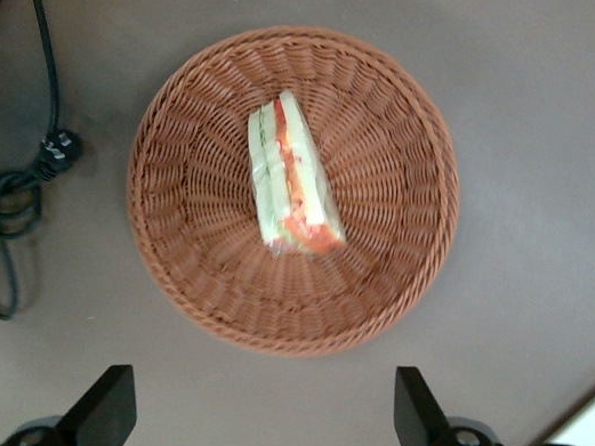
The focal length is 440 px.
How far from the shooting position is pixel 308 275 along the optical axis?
44.3 centimetres

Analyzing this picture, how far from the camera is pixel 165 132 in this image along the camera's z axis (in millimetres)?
397

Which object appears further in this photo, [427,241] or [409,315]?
[409,315]

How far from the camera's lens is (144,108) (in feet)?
1.44

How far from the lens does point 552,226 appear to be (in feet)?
1.41

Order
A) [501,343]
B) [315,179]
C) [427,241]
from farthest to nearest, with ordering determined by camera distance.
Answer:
1. [501,343]
2. [427,241]
3. [315,179]

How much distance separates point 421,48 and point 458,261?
20.8 centimetres

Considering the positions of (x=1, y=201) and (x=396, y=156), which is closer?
(x=396, y=156)

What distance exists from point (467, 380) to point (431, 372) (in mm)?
40

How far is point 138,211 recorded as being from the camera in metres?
0.40

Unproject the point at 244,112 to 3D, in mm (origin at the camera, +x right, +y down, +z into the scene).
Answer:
(-49, -104, 418)

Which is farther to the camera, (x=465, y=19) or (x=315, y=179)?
(x=465, y=19)

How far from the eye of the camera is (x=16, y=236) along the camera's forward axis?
454mm

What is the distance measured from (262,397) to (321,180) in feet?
0.88

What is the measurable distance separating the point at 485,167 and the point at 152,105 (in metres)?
0.31

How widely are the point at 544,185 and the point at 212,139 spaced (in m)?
0.32

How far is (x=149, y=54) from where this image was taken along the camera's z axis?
428mm

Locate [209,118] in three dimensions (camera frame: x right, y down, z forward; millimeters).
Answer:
(-83, -99, 422)

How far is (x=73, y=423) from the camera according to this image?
11.3cm

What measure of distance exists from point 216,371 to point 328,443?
15.0 centimetres

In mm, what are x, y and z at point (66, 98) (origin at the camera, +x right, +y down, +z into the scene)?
(-229, -124, 442)

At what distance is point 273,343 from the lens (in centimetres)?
41.5

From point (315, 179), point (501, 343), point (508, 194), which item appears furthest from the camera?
point (501, 343)
